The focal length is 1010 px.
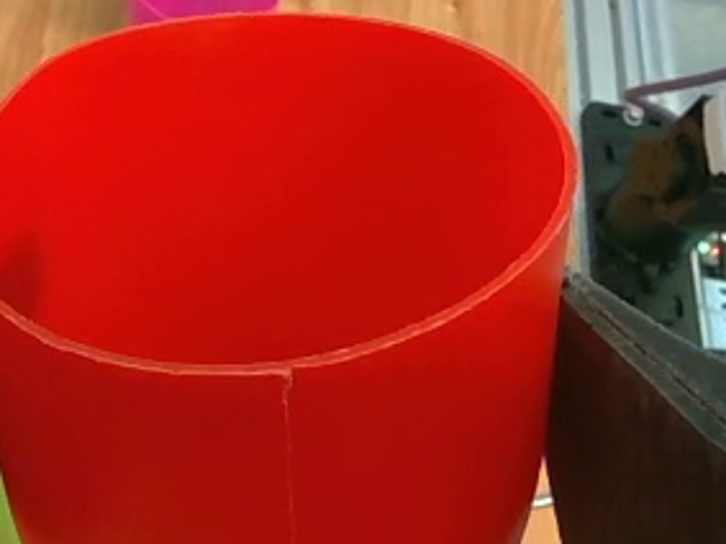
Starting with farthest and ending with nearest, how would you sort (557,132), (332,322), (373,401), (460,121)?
(332,322)
(460,121)
(557,132)
(373,401)

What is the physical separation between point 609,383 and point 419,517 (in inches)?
1.09

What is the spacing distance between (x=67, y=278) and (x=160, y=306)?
0.83 inches

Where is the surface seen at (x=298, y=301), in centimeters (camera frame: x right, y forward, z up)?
(-1.1, 17.4, -0.5)

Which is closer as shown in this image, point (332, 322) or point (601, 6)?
point (332, 322)

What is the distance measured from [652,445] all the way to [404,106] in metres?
0.07

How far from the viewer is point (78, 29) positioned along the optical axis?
0.67 m

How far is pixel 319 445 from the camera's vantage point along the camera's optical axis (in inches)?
3.60

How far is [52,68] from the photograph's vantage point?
13.9cm

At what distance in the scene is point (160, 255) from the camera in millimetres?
165

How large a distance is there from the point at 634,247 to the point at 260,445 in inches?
24.17

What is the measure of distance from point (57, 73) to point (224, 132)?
0.03 m

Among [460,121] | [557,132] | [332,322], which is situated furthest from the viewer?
[332,322]

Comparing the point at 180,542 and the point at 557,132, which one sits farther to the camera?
the point at 557,132

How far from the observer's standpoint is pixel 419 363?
9.2 cm

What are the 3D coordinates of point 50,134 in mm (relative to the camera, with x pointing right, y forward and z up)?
(-45, 141, 20)

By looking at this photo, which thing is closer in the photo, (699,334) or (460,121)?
(460,121)

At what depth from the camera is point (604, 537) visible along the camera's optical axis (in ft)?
0.40

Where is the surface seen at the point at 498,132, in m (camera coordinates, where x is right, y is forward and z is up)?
(0.019, 0.142, 0.020)

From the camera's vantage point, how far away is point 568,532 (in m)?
0.14

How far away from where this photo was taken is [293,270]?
0.17 metres

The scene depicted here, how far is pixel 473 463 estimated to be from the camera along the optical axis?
0.348 ft

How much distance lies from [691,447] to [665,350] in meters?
0.02
